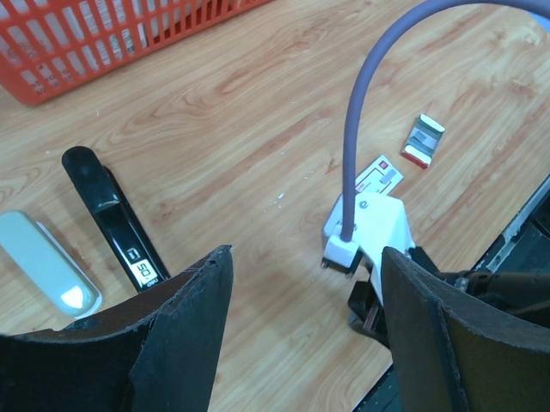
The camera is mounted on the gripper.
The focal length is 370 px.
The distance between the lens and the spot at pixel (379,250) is 23.0 cm.
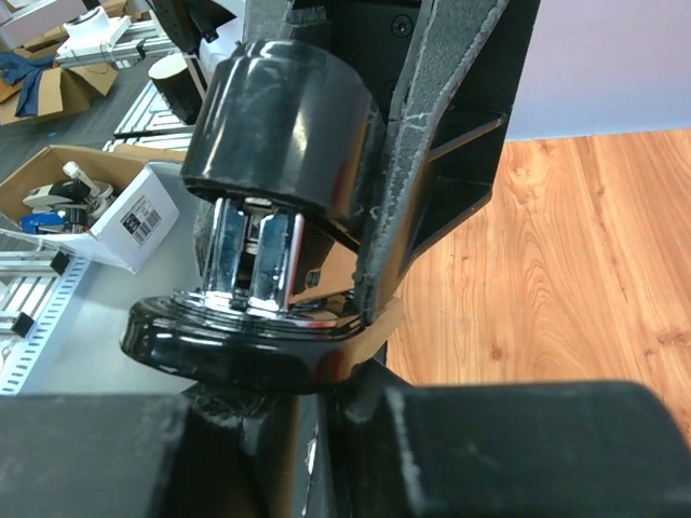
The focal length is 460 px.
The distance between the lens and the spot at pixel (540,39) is 62.8 cm.
